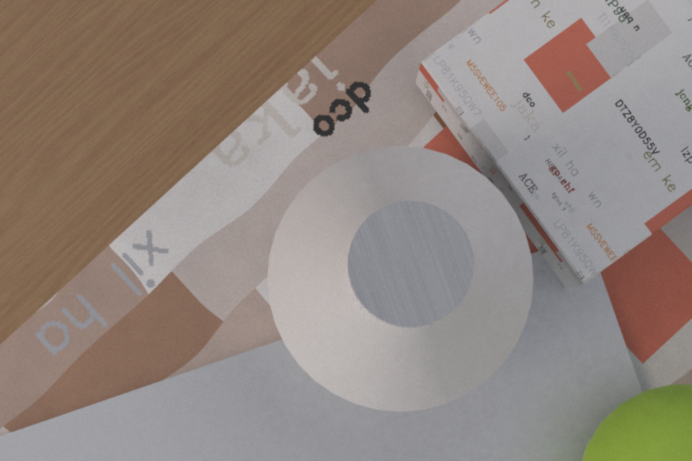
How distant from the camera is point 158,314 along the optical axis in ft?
2.83

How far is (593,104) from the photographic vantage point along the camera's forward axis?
798mm

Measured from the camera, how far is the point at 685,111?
2.618 feet

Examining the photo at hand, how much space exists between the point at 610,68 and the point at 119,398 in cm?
21.6

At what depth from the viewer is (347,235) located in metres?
0.63

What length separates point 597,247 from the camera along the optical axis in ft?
2.61

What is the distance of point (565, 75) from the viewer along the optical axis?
2.620 ft

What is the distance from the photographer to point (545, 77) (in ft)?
2.62

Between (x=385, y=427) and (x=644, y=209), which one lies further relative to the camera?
(x=385, y=427)

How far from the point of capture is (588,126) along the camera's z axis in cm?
79.8

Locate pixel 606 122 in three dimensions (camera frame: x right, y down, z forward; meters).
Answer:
(0.088, -0.037, 0.798)

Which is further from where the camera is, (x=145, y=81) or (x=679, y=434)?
(x=145, y=81)

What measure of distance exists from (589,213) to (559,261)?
29mm

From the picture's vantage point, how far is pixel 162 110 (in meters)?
1.75

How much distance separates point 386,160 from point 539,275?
0.681 ft

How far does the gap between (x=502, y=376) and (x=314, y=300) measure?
22.7 centimetres

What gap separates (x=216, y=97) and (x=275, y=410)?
2.975ft

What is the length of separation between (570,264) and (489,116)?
57 mm

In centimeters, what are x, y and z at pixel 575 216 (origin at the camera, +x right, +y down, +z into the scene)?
(7.8, -0.5, 79.6)

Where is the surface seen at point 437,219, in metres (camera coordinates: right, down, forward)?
(0.022, -0.003, 0.559)

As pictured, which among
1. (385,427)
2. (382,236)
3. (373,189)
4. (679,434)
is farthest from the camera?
(385,427)

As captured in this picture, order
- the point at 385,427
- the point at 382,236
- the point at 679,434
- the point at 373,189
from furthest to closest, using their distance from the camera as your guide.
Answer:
the point at 385,427
the point at 679,434
the point at 373,189
the point at 382,236

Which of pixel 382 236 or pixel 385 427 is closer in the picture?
pixel 382 236
